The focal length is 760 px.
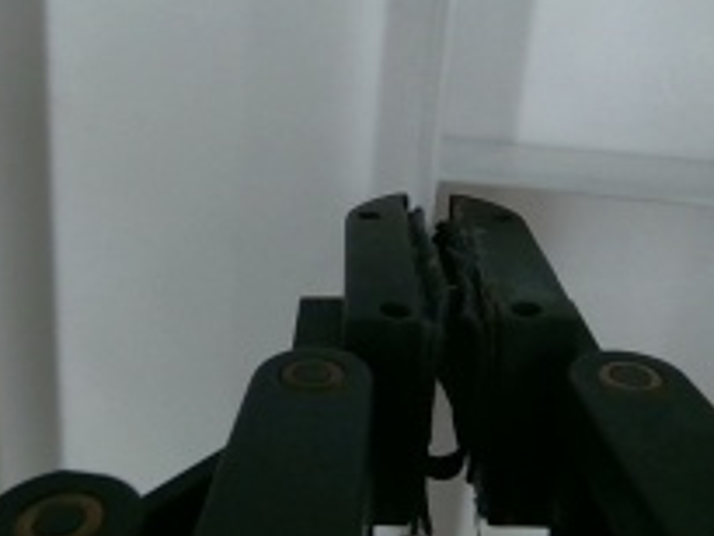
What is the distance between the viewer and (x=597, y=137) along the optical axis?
116 millimetres

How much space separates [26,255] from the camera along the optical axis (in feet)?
0.45

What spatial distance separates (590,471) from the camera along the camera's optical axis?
6.4 centimetres

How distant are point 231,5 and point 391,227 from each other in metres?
0.05

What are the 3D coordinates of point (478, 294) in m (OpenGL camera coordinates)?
(0.013, -0.003, -0.083)

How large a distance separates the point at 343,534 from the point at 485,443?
28 millimetres

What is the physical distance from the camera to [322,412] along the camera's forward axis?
6.7 centimetres

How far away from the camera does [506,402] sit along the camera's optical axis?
7.6 centimetres

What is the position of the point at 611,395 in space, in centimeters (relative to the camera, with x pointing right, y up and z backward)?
(2.2, -1.1, -6.7)

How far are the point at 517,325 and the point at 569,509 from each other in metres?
0.02

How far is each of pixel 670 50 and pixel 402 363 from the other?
0.07 m

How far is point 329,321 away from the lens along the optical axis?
86 mm

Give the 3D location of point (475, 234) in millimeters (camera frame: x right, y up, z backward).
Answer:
(14, 4, -91)

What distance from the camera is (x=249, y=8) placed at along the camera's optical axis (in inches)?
4.60

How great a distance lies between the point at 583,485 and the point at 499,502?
12 millimetres

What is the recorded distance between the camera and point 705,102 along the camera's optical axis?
4.40 inches

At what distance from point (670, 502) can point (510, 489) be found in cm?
2.6

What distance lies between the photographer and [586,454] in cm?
6.5
